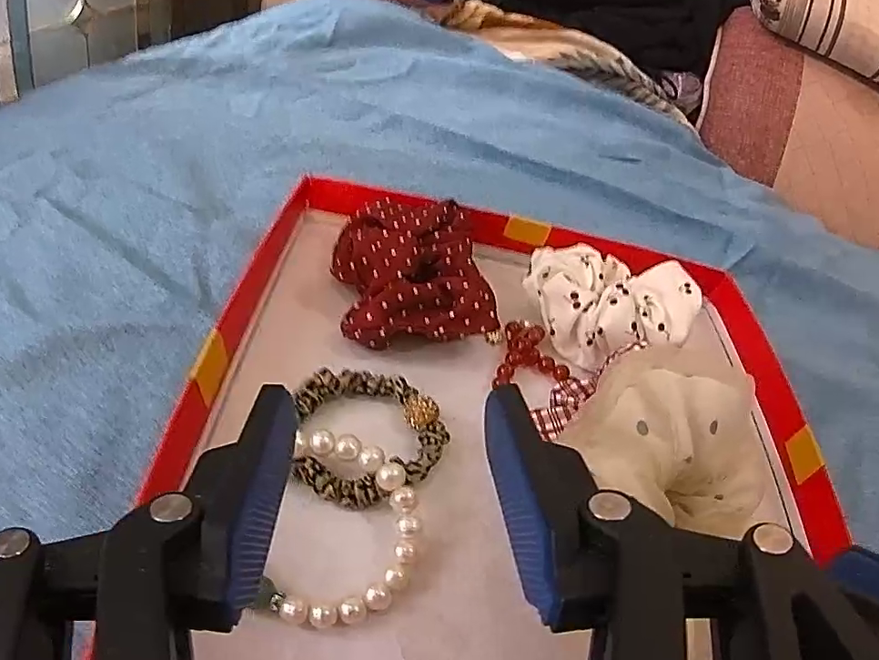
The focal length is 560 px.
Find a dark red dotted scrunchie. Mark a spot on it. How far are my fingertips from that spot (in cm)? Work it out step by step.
Where the fingertips would meet: at (391, 401), depth ≈ 13.1 cm
Dark red dotted scrunchie: at (414, 272), depth ≈ 24.8 cm
Forward = object depth − fingertip depth = 24.8 − 13.1 = 11.7 cm
Right of the fingertips ≈ 1.0 cm
Down from the fingertips ≈ -2.7 cm
Straight-line distance = √(forward² + right² + down²) = √(11.7² + 1.0² + (-2.7)²) = 12.0 cm
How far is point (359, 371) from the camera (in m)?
0.220
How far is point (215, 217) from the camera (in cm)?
30.8
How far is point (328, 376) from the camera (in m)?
0.212
